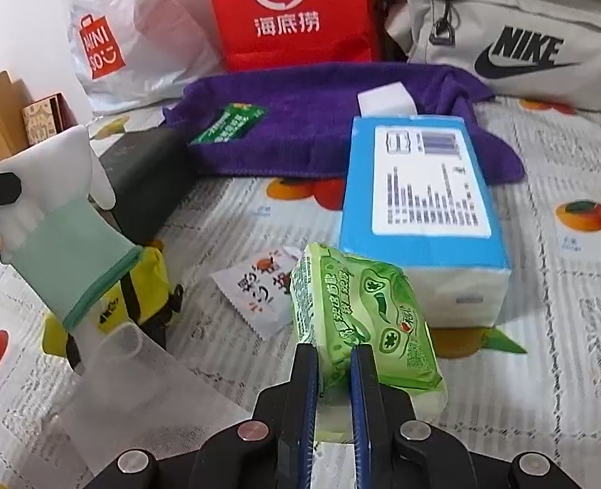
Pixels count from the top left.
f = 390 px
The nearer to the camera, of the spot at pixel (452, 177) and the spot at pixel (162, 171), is the spot at pixel (452, 177).
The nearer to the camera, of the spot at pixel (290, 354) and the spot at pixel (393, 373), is the spot at pixel (393, 373).
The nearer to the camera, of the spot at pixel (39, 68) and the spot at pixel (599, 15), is the spot at pixel (599, 15).
